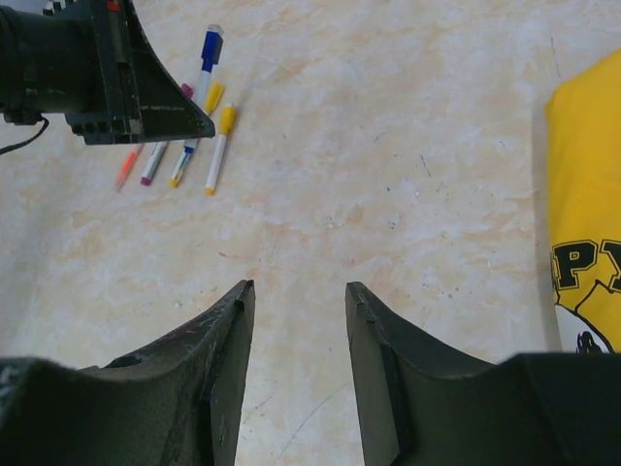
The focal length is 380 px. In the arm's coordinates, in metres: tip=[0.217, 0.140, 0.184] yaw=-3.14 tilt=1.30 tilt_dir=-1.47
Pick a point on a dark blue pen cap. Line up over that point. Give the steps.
Dark blue pen cap: pixel (212, 48)
Spot straight below the gripper: (377, 346)
Error right in the picture ≈ -0.103 m
Error up in the picture ≈ 0.232 m
Picture right, in the arm's axes = (cos(yaw), sin(yaw)) = (cos(-3.14), sin(-3.14)) = (-1.000, -0.002)
Picture up, in the arm's axes = (-sin(yaw), cos(yaw)) = (0.002, -1.000)
Move = error right * picture right + error up * picture up = -0.103 * (-1.000, -0.002) + 0.232 * (0.002, -1.000) = (0.103, -0.232) m
Goal = tip + move = (0.217, 0.140) + (0.103, -0.232) = (0.320, -0.092) m
Length of the move = sqrt(0.103^2 + (-0.232)^2) = 0.254 m
Lined up to begin with (within 0.02 m)? 0.254 >= 0.02, so no
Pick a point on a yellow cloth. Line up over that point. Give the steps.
Yellow cloth: pixel (583, 111)
Spot straight below the gripper: (377, 346)
Error right in the picture ≈ 0.166 m
Error up in the picture ≈ 0.148 m
Picture right, in the arm's axes = (cos(yaw), sin(yaw)) = (cos(-3.14), sin(-3.14)) = (-1.000, -0.002)
Picture up, in the arm's axes = (-sin(yaw), cos(yaw)) = (0.002, -1.000)
Move = error right * picture right + error up * picture up = 0.166 * (-1.000, -0.002) + 0.148 * (0.002, -1.000) = (-0.166, -0.148) m
Goal = tip + move = (0.217, 0.140) + (-0.166, -0.148) = (0.051, -0.008) m
Length of the move = sqrt((-0.166)^2 + (-0.148)^2) = 0.222 m
Lined up to begin with (within 0.02 m)? 0.222 >= 0.02, so no
